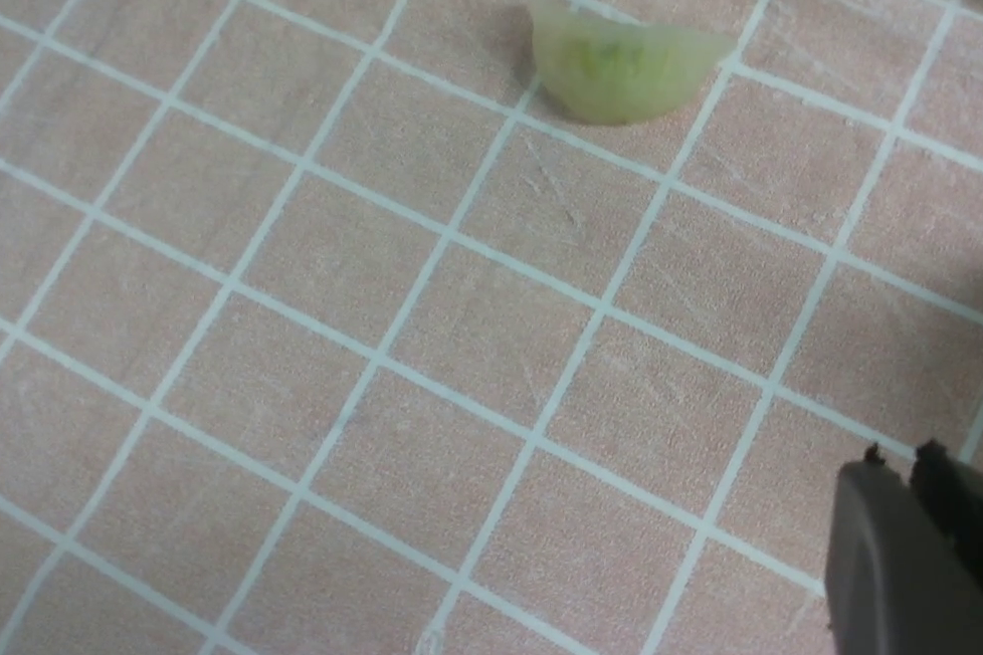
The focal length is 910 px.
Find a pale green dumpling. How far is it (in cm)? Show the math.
Position in the image: (624, 70)
Opposite edges: (534, 54), (699, 88)
Apparent size = √((699 − 534)² + (88 − 54)²) = 168 px
Real size ≈ 4.7 cm
Depth = focal length × real size ÷ apparent size = 910 × 4.7 ÷ 168 = 25.5 cm
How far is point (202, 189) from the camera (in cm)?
26.7
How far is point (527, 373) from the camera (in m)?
0.243
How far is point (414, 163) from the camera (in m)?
0.263
